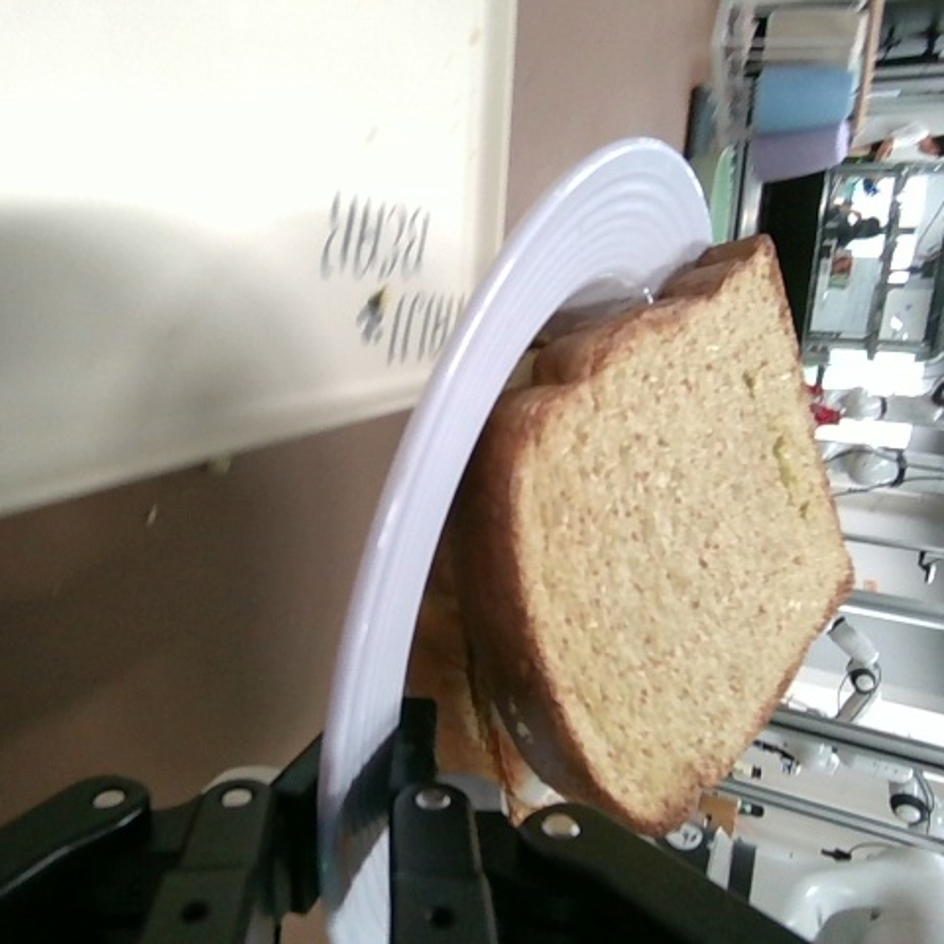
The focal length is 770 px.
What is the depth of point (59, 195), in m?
0.185
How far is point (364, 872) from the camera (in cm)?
13.3
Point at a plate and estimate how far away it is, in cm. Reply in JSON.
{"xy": [622, 221], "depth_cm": 17.0}
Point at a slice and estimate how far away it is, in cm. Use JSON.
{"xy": [651, 569], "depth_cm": 17.1}
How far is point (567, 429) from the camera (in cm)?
15.2
